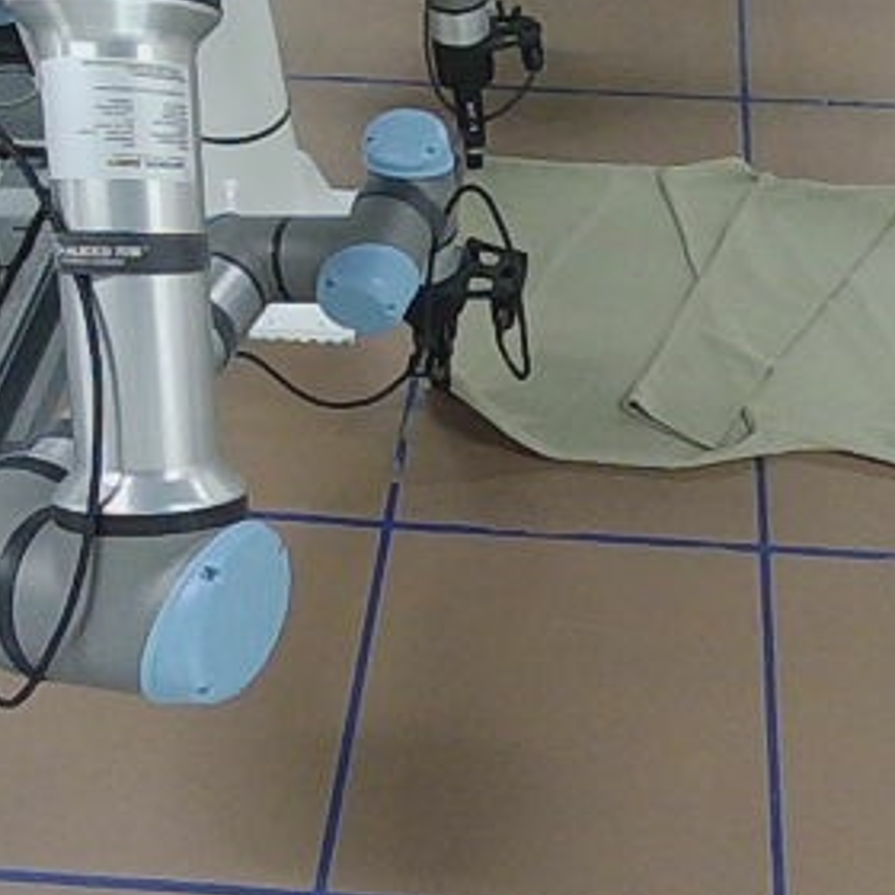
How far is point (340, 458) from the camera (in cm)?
131.1
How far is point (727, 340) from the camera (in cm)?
140.2
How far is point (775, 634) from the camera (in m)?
1.180
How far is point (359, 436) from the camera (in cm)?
132.6
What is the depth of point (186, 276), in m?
0.680
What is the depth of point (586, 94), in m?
1.712
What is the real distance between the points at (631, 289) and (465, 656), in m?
0.559
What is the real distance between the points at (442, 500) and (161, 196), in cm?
63.5
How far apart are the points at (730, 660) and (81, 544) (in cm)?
66.1
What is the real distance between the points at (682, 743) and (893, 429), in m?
0.457
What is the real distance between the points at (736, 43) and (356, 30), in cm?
57.8
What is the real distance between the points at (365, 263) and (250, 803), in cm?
49.1
